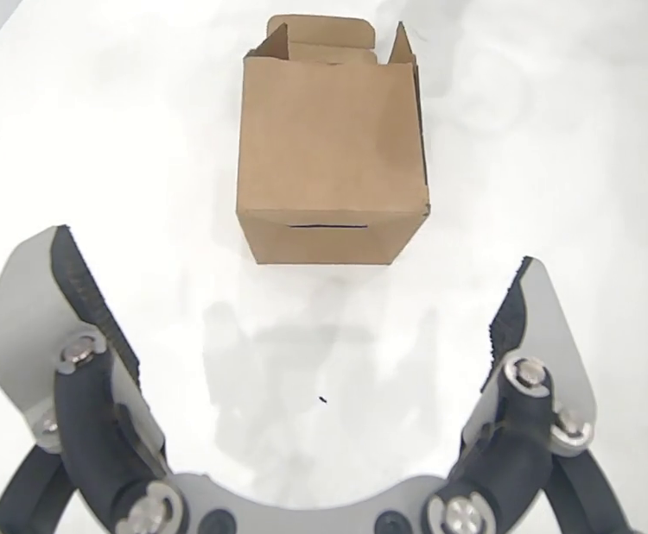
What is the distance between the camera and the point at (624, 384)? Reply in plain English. Depth: 24.2 cm.
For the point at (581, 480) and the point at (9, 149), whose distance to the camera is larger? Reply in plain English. The point at (9, 149) lies farther out.
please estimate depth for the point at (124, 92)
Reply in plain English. 26.8 cm or so.
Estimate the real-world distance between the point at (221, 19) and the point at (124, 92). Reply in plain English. 9.1 cm or so.
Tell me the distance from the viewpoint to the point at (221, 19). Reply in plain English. Around 28.9 cm.
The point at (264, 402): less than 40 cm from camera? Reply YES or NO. YES.
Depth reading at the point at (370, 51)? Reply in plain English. Close to 28.8 cm.
